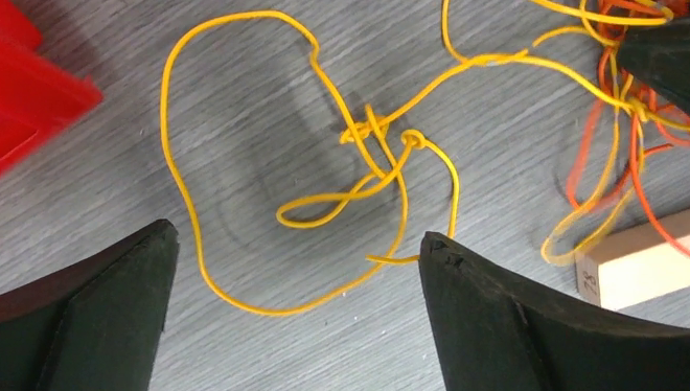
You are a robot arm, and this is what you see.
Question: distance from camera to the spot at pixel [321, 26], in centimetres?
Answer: 14.1 cm.

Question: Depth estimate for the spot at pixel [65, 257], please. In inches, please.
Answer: The depth is 6.0 in.

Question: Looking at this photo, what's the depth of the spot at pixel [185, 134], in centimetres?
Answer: It's 14.6 cm away.

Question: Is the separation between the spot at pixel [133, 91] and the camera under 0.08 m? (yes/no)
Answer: no

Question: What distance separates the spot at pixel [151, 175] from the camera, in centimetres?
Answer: Close to 14.8 cm.

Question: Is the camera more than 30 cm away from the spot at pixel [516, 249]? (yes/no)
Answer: no

